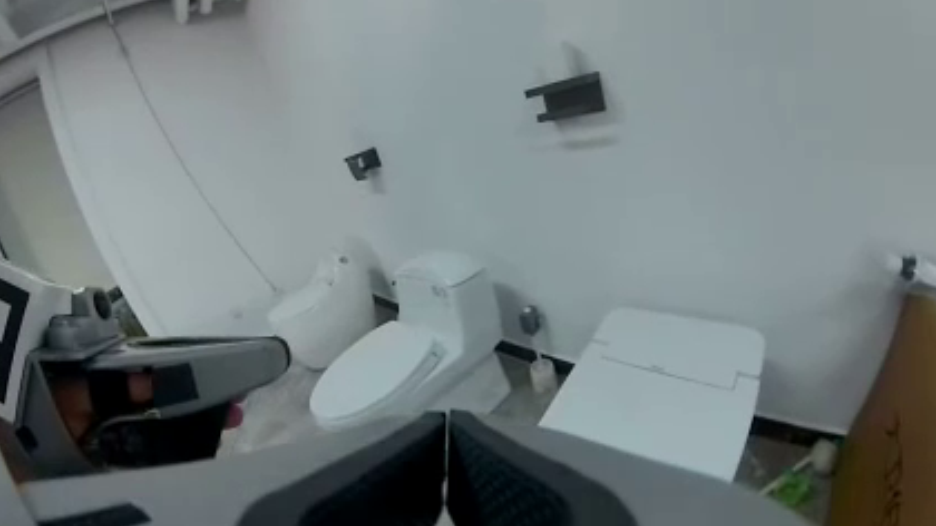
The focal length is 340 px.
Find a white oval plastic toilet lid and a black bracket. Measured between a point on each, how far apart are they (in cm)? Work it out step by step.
White oval plastic toilet lid: pixel (391, 355), depth ≈ 111.0 cm
Black bracket: pixel (569, 99), depth ≈ 77.8 cm
Gap in the image plane ≈ 89.2 cm
Depth gap = 111.0 - 77.8 = 33.2 cm
Total distance = sqrt(gap in the image plane^2 + depth gap^2) = sqrt(89.2^2 + 33.2^2) = 95.2 cm
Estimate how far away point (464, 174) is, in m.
1.239
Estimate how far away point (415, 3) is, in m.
1.007
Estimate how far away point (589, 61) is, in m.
0.727
